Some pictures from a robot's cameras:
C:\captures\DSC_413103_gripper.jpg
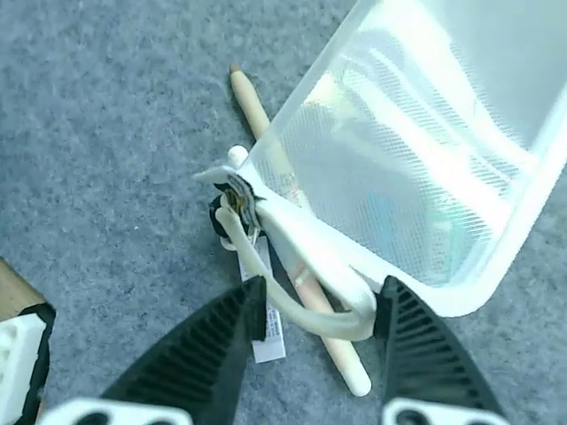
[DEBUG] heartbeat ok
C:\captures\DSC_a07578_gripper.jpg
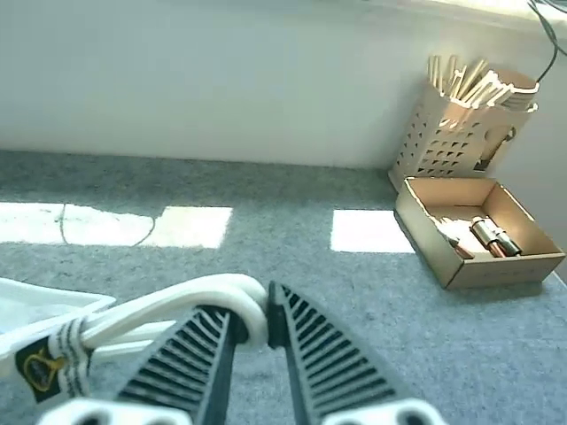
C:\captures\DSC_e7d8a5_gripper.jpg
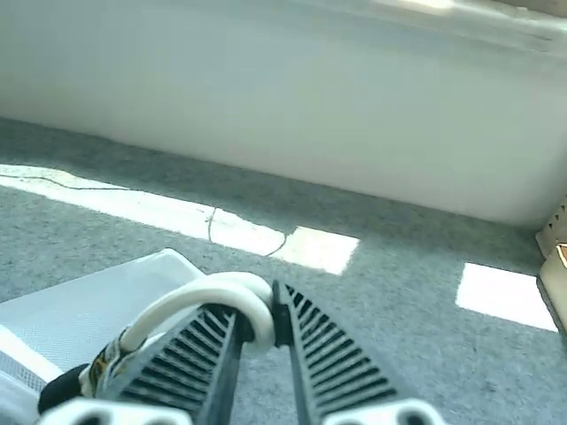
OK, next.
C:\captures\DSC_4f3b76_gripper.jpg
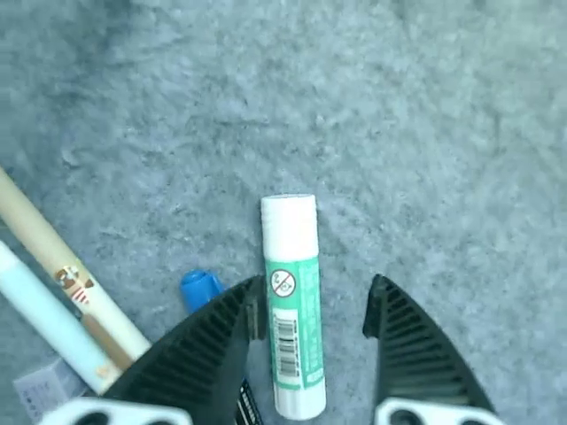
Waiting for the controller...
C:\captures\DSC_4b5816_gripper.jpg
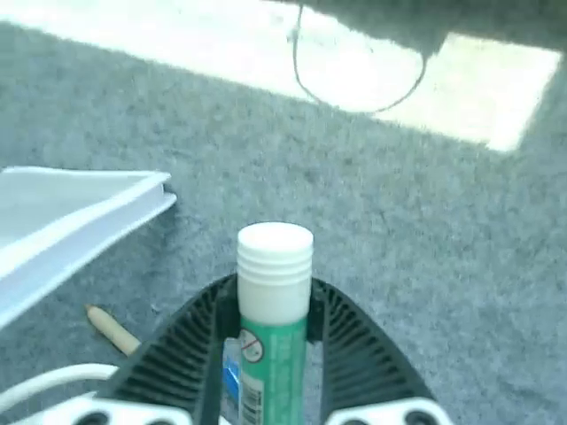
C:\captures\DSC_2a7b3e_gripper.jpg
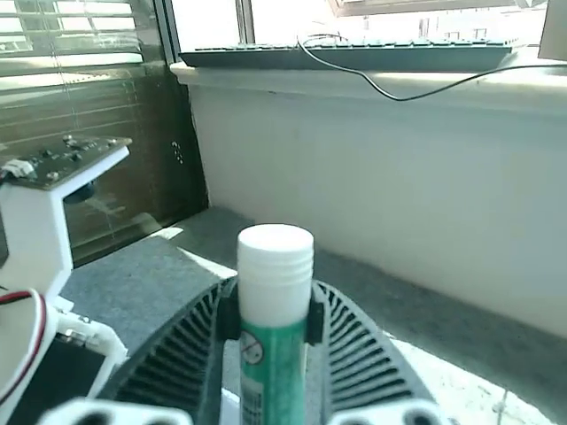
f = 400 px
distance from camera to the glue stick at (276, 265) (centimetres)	11
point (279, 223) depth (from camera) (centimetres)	70
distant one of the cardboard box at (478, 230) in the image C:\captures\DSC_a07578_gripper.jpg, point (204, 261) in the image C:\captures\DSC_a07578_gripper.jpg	cardboard box at (478, 230) in the image C:\captures\DSC_a07578_gripper.jpg
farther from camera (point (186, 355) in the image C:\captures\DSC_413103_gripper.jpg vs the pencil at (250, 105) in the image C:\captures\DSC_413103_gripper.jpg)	pencil at (250, 105) in the image C:\captures\DSC_413103_gripper.jpg
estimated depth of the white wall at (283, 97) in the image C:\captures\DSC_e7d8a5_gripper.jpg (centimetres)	53
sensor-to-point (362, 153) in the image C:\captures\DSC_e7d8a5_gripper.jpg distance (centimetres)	56
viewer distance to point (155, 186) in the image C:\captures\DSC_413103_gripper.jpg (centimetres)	22
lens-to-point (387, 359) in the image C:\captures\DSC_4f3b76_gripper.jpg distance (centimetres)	9
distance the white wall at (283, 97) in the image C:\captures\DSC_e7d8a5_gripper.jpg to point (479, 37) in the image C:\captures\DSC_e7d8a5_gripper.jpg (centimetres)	24
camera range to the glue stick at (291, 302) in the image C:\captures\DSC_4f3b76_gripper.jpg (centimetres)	14
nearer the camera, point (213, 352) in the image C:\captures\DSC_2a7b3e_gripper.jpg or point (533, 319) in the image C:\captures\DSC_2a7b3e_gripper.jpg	point (213, 352) in the image C:\captures\DSC_2a7b3e_gripper.jpg
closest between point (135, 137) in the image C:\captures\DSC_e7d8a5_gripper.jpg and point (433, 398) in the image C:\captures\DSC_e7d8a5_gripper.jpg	point (433, 398) in the image C:\captures\DSC_e7d8a5_gripper.jpg
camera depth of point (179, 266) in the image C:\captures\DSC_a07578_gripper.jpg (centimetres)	42
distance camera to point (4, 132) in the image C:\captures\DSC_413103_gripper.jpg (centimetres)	23
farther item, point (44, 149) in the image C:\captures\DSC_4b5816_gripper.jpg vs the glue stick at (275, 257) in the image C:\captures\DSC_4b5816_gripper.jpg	point (44, 149) in the image C:\captures\DSC_4b5816_gripper.jpg
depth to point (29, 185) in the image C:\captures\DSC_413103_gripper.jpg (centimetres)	22
